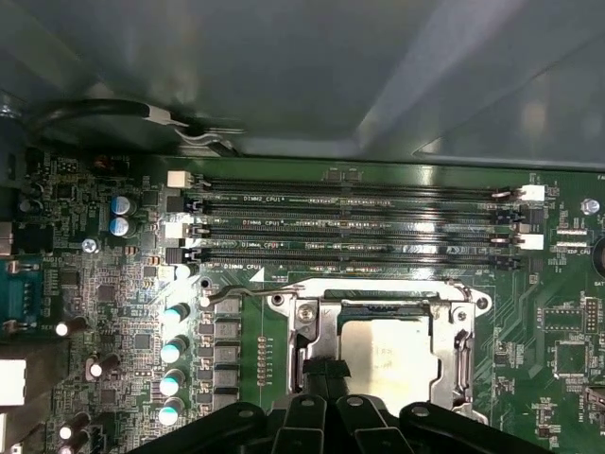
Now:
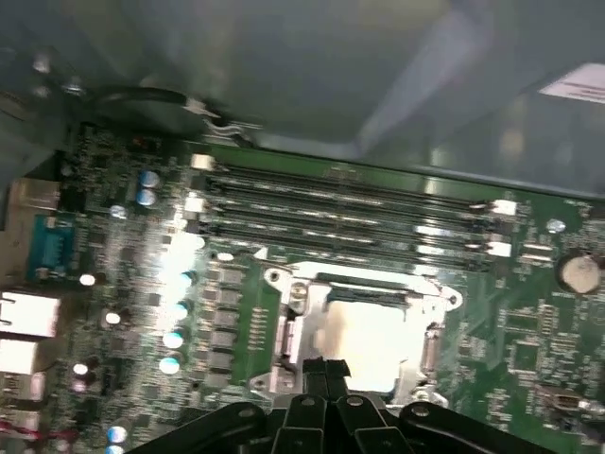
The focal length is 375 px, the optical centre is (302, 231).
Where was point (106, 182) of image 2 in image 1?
[73, 213]
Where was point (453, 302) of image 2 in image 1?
[482, 305]
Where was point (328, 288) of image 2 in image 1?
[340, 307]
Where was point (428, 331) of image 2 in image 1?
[459, 342]
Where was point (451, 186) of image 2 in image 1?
[468, 175]
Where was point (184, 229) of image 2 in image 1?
[167, 258]
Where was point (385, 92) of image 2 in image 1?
[389, 71]
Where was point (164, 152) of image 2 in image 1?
[133, 172]
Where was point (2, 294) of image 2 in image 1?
out of view
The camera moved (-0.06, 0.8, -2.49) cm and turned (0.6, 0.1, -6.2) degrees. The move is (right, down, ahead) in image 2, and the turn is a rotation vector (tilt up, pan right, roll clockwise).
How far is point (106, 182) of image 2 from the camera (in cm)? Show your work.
In image 1: (73, 213)
Lens distortion: small
Corrected for the turn = (73, 213) rotated by (-0.6, -0.1, 6.2) degrees = (75, 192)
Parallax in x = 75 - 106 = -31 px
Pixels from centre = 75 - 302 = -227 px
Depth = (focal length · move right - pixels from centre · move ahead) / parallax = (375 · (-0.06) - (-227) · (-2.49)) / (-31) = (-22.5 - 565.23) / (-31) = -587.73 / (-31) = 19.0 cm
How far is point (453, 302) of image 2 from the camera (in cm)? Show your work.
In image 1: (482, 305)
Lens distortion: small
Corrected for the turn = (482, 305) rotated by (-0.6, -0.1, 6.2) degrees = (472, 328)
Parallax in y = 328 - 302 = 26 px
Pixels from centre = 328 - 231 = 97 px
Depth = (focal length · move down - pixels from centre · move ahead) / parallax = (375 · 0.8 - 97 · (-2.49)) / 26 = (300 - (-241.53)) / 26 = 541.53 / 26 = 20.8 cm
